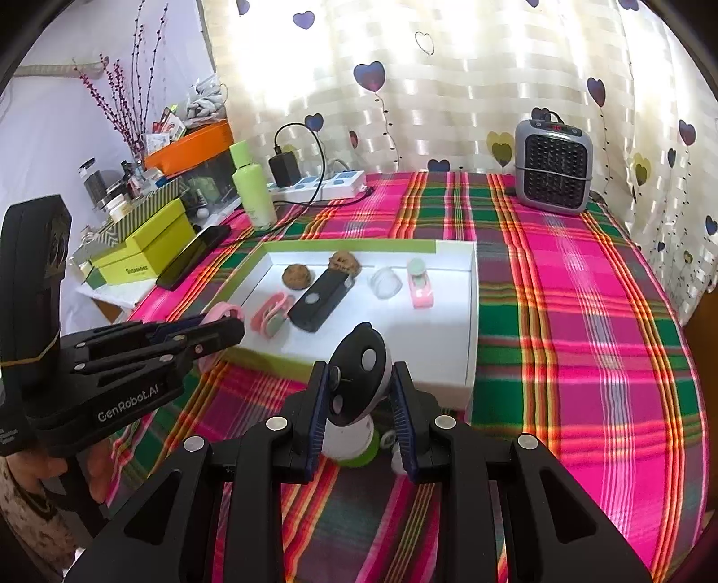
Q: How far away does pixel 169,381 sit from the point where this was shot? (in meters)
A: 0.098 meters, roughly.
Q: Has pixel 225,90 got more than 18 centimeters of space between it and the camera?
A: Yes.
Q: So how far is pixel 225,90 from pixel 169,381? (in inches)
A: Straight line: 25.6 inches.
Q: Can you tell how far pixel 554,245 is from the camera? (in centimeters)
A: It's about 26.1 centimeters away.
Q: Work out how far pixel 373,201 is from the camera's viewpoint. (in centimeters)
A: The camera is 42.2 centimeters from pixel 373,201.
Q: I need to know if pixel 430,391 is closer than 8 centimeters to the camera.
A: No.
